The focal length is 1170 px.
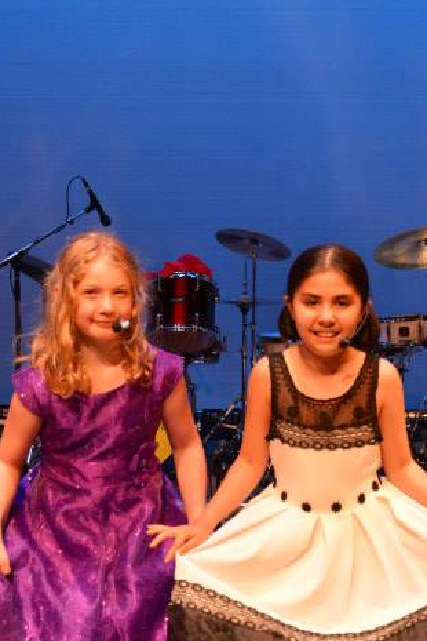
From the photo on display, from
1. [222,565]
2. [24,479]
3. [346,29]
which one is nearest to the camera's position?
[222,565]

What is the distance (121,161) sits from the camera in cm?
695

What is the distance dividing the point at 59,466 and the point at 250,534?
0.46 meters

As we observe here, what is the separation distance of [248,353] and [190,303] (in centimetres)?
95

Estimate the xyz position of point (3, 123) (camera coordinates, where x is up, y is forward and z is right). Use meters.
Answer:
(1.18, 7.01, -1.26)

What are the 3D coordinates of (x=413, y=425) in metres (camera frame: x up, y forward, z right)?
(-0.56, 6.21, 1.07)

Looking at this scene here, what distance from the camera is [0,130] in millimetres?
7021

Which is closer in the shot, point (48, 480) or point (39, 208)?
point (48, 480)

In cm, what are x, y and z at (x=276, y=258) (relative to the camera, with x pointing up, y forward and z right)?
(35, 649, 35)

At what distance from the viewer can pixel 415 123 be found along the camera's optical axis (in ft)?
22.3

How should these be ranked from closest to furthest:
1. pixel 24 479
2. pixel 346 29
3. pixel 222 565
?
pixel 222 565 → pixel 24 479 → pixel 346 29

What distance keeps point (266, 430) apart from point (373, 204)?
459 cm

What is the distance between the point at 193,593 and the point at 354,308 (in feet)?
2.09

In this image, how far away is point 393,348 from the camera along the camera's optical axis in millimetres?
5992

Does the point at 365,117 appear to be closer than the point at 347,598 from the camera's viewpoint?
No

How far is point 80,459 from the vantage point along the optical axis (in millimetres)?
2496

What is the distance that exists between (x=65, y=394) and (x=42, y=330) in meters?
0.17

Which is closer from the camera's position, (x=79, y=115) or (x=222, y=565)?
(x=222, y=565)

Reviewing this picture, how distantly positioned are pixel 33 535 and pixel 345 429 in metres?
0.69

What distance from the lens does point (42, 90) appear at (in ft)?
22.8

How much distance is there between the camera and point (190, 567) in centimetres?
228

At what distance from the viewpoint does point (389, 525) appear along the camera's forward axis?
235 centimetres

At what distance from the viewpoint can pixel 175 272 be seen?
20.1ft
